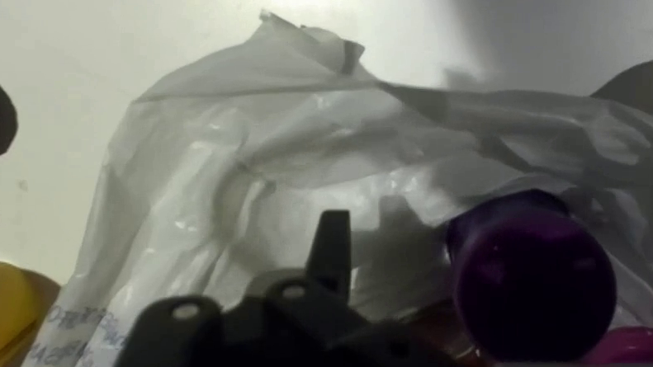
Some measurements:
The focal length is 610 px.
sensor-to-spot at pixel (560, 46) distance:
20 cm
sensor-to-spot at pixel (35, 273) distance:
25 cm
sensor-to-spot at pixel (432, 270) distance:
22 cm
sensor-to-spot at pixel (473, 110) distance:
20 cm
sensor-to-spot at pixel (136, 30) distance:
22 cm
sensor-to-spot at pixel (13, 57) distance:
23 cm
